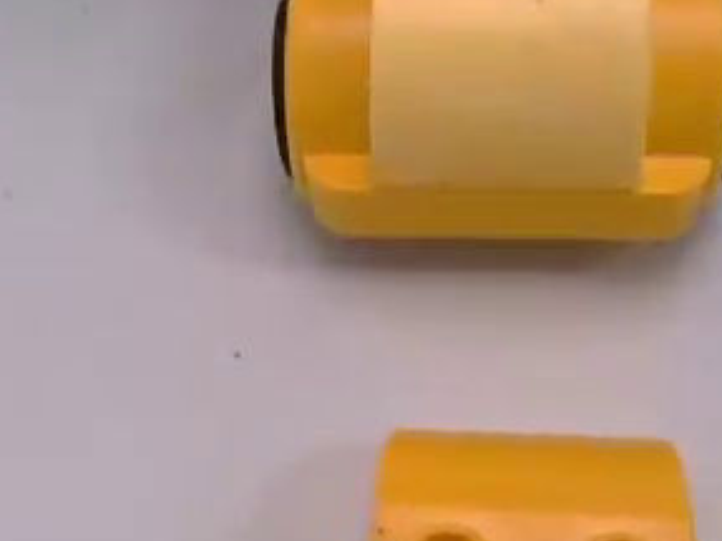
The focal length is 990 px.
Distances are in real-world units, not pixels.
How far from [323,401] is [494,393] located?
22mm

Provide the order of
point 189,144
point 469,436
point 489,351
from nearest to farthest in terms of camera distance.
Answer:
point 469,436
point 489,351
point 189,144

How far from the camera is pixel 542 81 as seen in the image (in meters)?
0.114

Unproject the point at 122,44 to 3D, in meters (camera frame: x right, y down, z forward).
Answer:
(-0.041, -0.038, 0.172)

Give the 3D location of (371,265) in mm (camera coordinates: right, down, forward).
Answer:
(1, -1, 141)

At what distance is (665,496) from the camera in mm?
96

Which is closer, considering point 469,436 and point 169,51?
point 469,436

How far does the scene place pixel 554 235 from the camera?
127mm

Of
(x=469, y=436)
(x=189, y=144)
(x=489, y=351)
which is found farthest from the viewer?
(x=189, y=144)

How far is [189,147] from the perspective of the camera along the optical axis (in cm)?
15.7

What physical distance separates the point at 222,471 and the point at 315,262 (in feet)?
0.111

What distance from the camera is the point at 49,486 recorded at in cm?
12.5

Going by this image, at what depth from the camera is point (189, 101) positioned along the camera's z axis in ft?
0.535

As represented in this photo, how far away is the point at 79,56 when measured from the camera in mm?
171

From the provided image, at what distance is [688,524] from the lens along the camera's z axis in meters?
0.093

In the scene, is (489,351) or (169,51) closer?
(489,351)

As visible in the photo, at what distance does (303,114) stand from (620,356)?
0.170ft

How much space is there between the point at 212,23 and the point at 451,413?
0.086 m

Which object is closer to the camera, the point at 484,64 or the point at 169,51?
the point at 484,64

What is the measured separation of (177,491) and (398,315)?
0.038 meters

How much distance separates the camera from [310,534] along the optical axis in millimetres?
118

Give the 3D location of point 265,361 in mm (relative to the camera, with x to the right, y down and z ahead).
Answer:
(-13, 12, 133)

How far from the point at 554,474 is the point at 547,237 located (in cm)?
3.8
